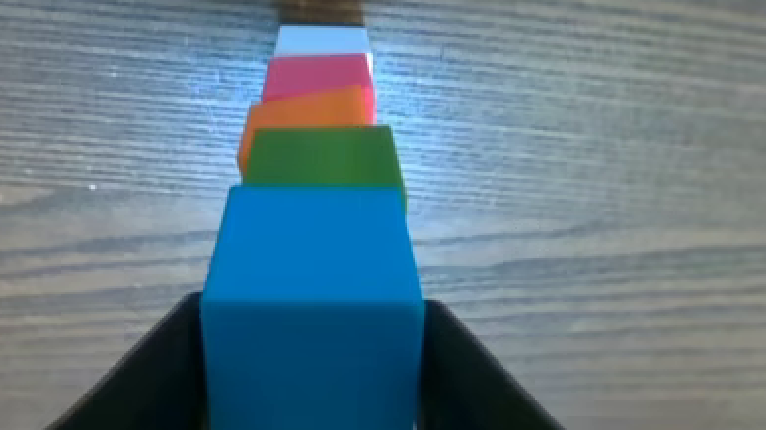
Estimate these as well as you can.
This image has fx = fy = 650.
In this picture, how far from the camera is the green cube at <338, 154>?
(1) 10 centimetres
(2) 17 centimetres
(3) 6 centimetres
1
relative position of the small blue cube at <310, 302> wrt fingertips in gripper coords
(1) left: 0 centimetres, up: 2 centimetres, back: 2 centimetres
(2) left: 0 centimetres, down: 2 centimetres, back: 2 centimetres
1
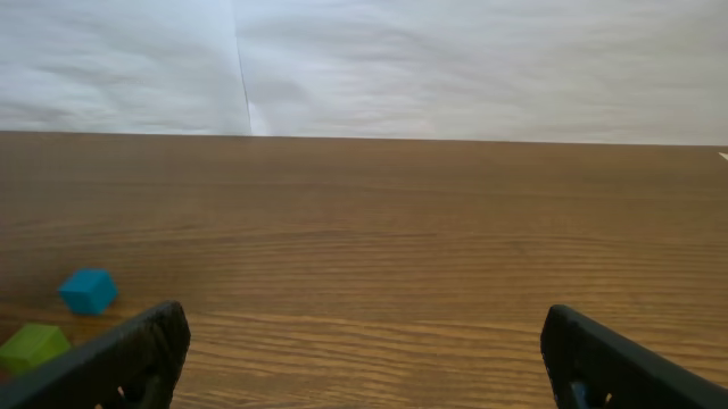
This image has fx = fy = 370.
In this picture, how far from the camera is the small blue cube at <87, 290>?
(1) 31 centimetres
(2) 14 centimetres
(3) 144 centimetres
(4) 66 centimetres
1
relative position of the green cube at <36, 344> wrt fingertips in gripper coords
(1) left: 23 centimetres, down: 13 centimetres, forward: 10 centimetres
(2) right: 23 centimetres, up: 13 centimetres, forward: 10 centimetres
(3) left: 23 centimetres, up: 13 centimetres, forward: 10 centimetres
(4) right: 23 centimetres, down: 13 centimetres, forward: 10 centimetres
1
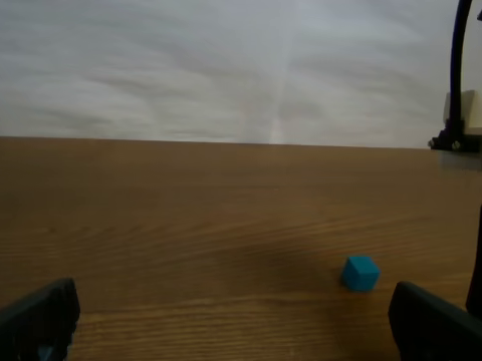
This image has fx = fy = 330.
In this picture, how far from the camera is the blue cube?
(1) 79 centimetres
(2) 34 centimetres
(3) 52 centimetres
2
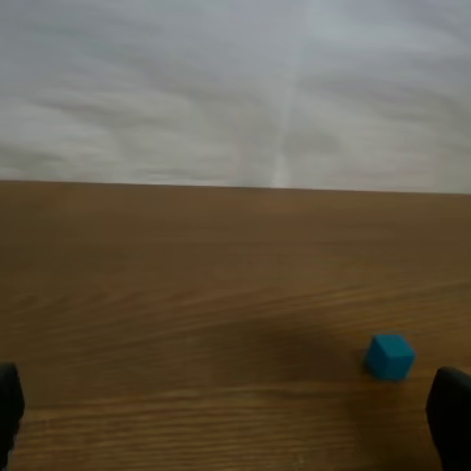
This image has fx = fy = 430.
In this picture, how far from the camera is the blue cube?
(1) 34 centimetres
(2) 149 centimetres
(3) 16 centimetres
(4) 71 centimetres
1
